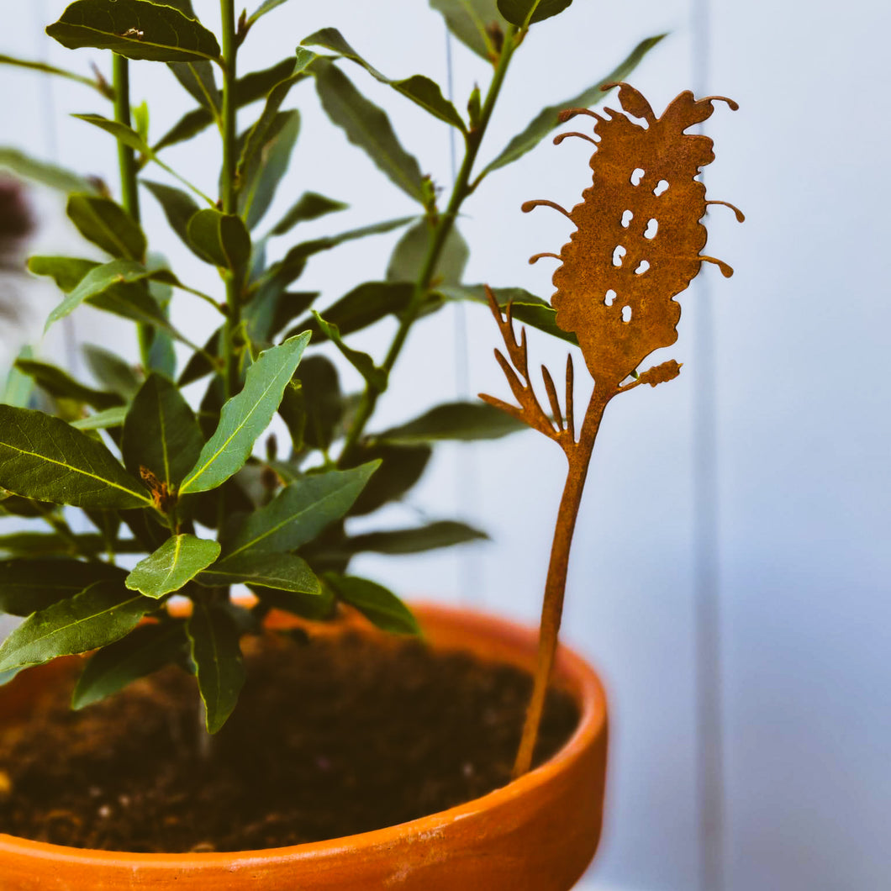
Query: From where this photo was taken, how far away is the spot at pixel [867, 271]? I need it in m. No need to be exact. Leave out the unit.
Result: 0.63
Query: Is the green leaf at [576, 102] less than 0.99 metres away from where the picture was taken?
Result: Yes.
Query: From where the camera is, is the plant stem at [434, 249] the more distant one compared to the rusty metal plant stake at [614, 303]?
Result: Yes.
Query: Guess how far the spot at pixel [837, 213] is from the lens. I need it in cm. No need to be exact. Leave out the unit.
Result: 63
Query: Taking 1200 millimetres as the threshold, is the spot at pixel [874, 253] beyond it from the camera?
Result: No.
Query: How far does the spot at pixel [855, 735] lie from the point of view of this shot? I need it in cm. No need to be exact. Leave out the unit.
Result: 67
